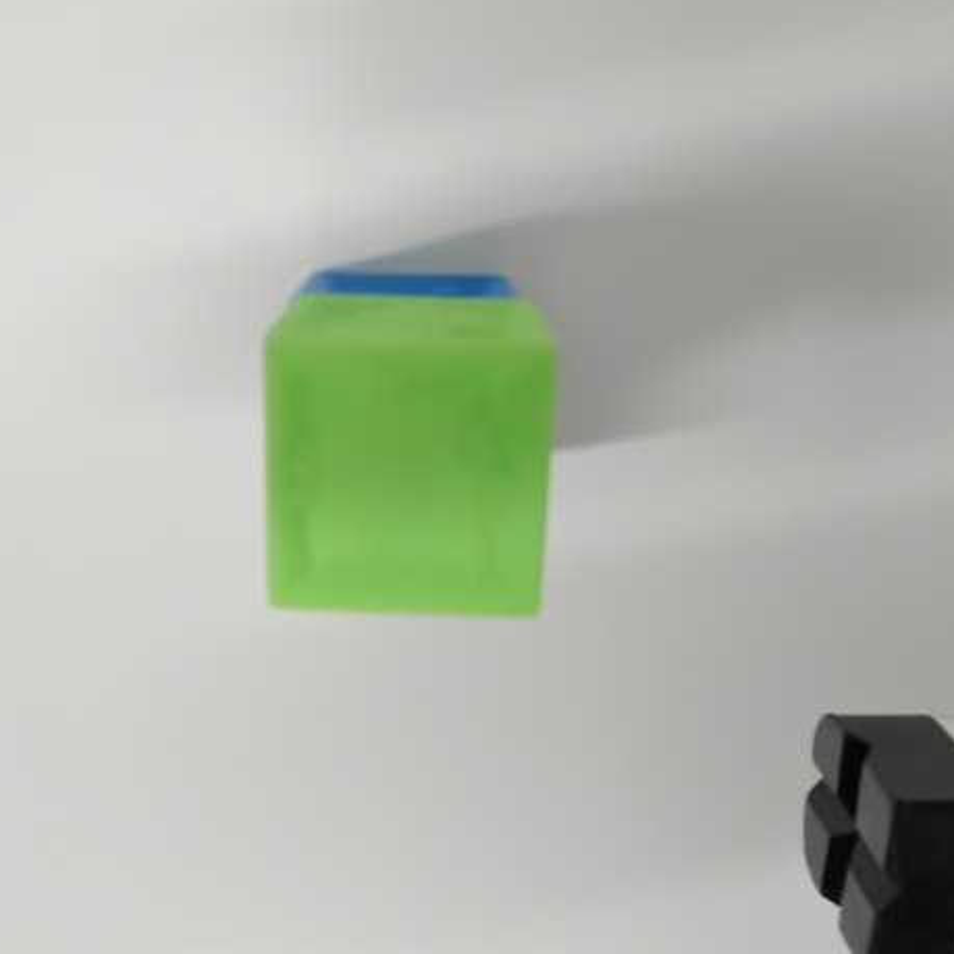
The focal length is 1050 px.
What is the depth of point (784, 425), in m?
0.296
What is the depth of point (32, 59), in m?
0.272
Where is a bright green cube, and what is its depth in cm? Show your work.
Position in the image: (410, 404)
Edges: (269, 452), (550, 457)
Apparent size = √((550 − 269)² + (457 − 452)²) = 281 px
True size ≈ 5.2 cm
Depth = focal length × true size ÷ apparent size = 1050 × 5.2 ÷ 281 = 19.4 cm
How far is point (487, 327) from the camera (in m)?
0.207
